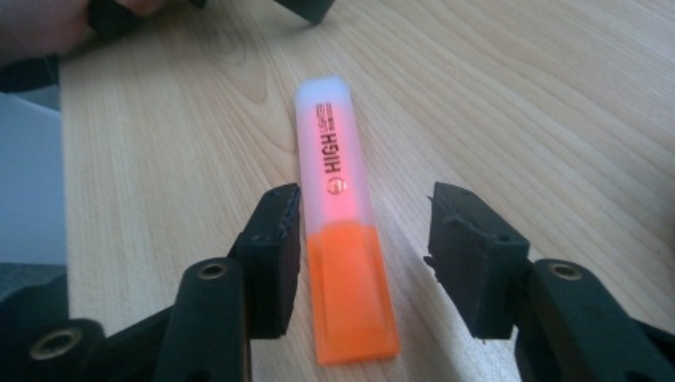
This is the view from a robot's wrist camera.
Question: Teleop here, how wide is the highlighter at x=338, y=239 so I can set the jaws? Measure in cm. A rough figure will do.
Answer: 2 cm.

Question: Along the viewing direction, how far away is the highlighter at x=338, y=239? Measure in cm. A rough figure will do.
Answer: 11 cm.

